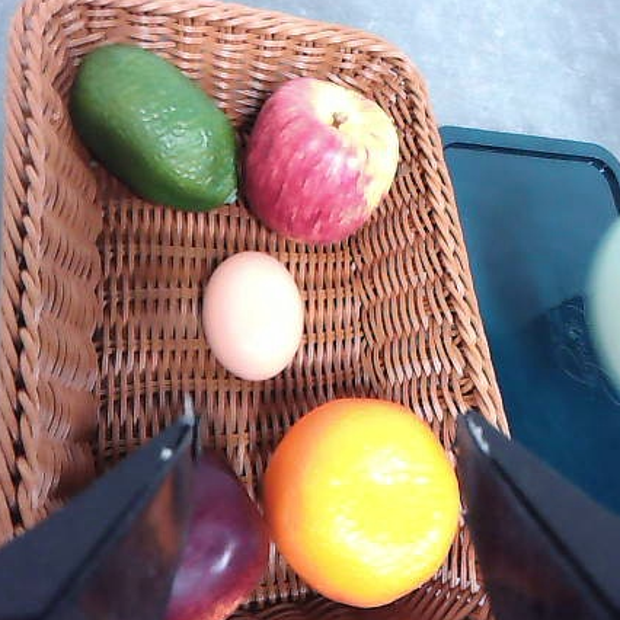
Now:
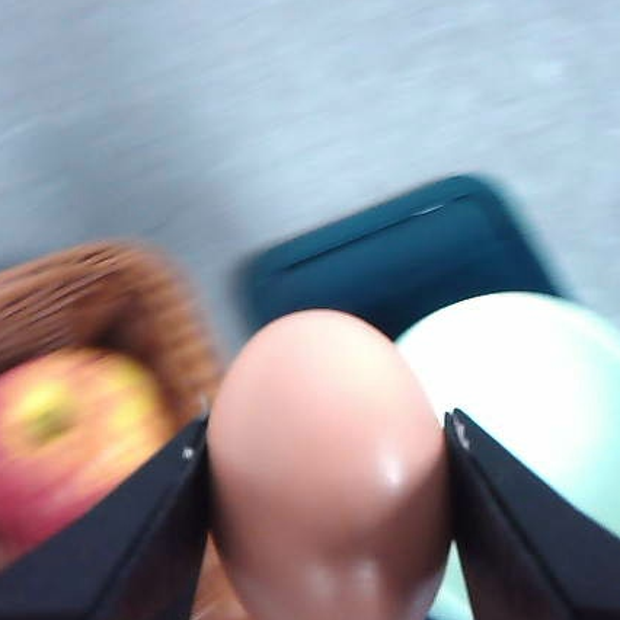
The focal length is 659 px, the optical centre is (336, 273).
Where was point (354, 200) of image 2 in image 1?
[517, 126]
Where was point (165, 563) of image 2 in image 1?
on the gripper
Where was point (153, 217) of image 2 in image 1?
hidden
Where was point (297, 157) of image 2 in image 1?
[484, 80]
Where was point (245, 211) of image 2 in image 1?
[439, 96]
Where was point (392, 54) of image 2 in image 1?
[565, 47]
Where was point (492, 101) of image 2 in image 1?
out of view
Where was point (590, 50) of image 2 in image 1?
out of view
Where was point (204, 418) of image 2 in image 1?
on the gripper
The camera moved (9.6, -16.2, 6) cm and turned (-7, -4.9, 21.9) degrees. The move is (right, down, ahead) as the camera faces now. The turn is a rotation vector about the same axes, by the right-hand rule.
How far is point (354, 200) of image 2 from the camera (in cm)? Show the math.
Same point in image 1: (517, 126)
Lens distortion: small
Corrected for the turn = (517, 126) rotated by (7, 4.9, -21.9) degrees = (498, -37)
Parallax in y = -37 − 200 = -237 px
Pixels from centre = -37 − 273 = -310 px
Depth = (focal length × move down − pixels from centre × move ahead) ÷ parallax = (659 × (-16.2) − (-310) × 6) ÷ (-237) = (-10675.8 − (-1860)) ÷ (-237) = -8815.8 ÷ (-237) = 37.2 cm
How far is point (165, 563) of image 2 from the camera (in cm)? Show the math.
Same point in image 1: it moves with the camera, so can't triangulate
Depth by eye ≈ 9.7 cm
